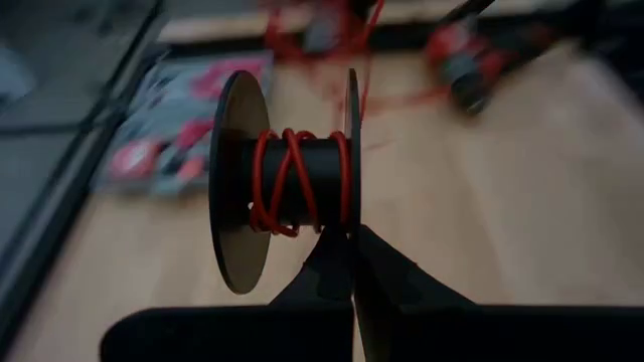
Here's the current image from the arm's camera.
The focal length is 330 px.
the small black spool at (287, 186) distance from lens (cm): 11
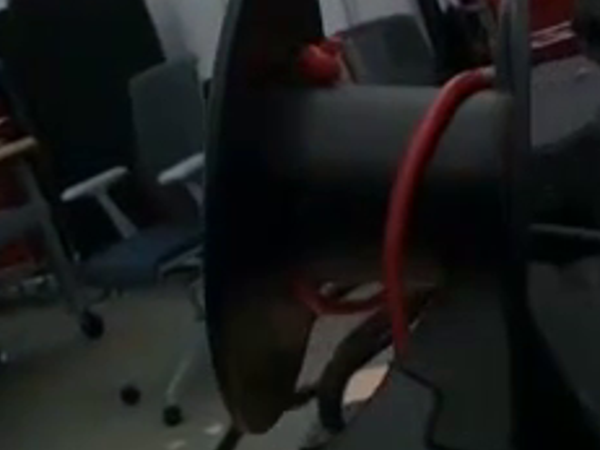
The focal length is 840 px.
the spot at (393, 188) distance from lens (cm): 12
